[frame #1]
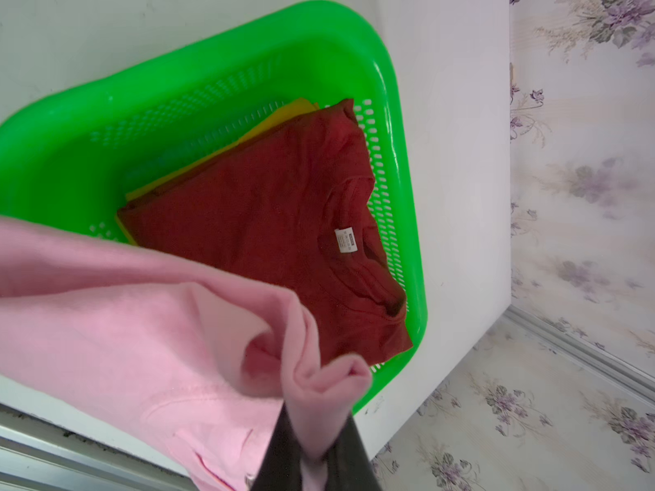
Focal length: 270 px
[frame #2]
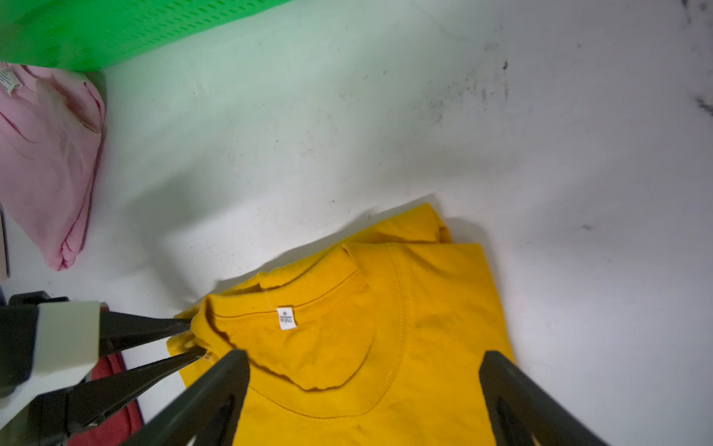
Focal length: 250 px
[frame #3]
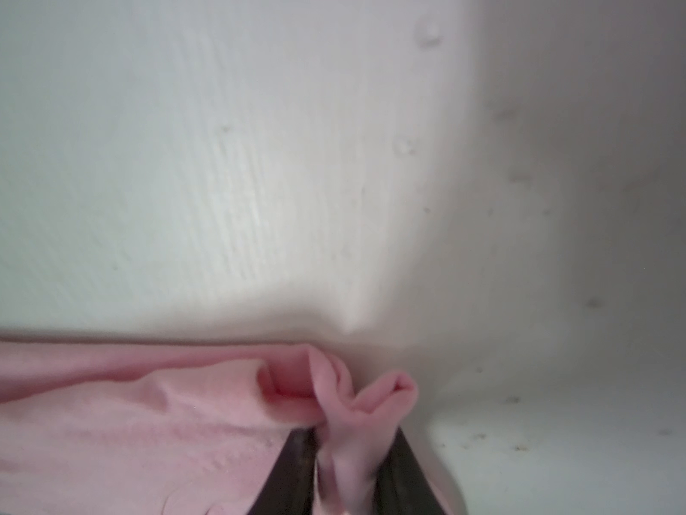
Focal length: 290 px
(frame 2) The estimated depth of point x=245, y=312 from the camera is 0.197 m.
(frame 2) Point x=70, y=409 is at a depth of 0.149 m.
